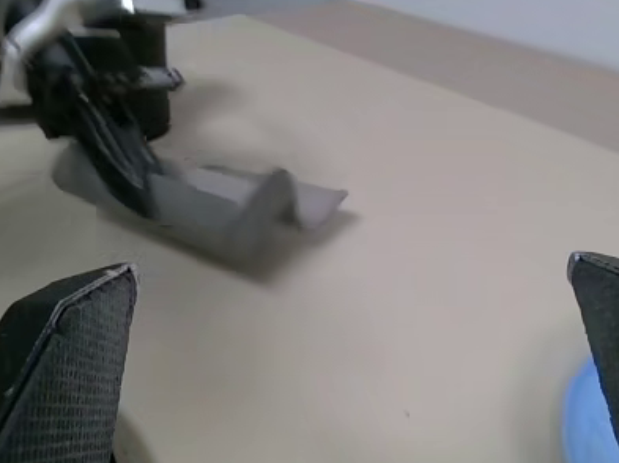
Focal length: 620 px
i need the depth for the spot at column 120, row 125 0.344 metres
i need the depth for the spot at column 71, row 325 0.074 metres
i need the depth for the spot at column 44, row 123 0.348 metres
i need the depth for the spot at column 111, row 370 0.086 metres
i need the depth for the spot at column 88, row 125 0.332 metres
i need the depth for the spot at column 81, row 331 0.077 metres
